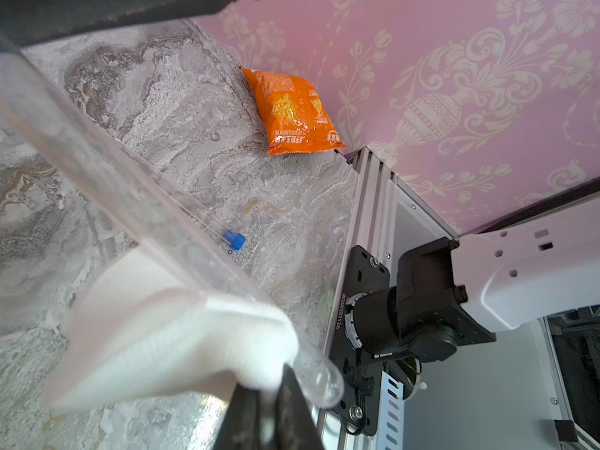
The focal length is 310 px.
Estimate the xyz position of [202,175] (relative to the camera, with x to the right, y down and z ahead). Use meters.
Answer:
(-0.110, -0.052, 0.337)

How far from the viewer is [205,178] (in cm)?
33.8

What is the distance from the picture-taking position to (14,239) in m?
0.210

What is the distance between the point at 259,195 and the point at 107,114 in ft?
0.597

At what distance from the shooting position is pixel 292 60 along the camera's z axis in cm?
51.3

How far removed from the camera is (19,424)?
185 mm

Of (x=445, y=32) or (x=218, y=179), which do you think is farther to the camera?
(x=445, y=32)

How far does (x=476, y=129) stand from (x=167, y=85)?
0.475 meters

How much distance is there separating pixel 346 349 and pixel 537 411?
1.490 feet

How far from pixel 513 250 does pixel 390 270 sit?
23.7 cm

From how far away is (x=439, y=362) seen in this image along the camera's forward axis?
0.477 meters

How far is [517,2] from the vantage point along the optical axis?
0.404 m

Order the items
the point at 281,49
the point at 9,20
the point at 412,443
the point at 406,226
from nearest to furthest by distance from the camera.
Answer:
the point at 9,20
the point at 412,443
the point at 281,49
the point at 406,226

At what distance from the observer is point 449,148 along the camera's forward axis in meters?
0.562

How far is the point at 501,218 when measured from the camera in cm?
63.7

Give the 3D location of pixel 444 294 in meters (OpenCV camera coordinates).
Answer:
(0.119, 0.053, 0.281)

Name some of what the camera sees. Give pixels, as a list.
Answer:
- long clear plastic test tube (95,160)

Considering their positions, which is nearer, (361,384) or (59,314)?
(59,314)
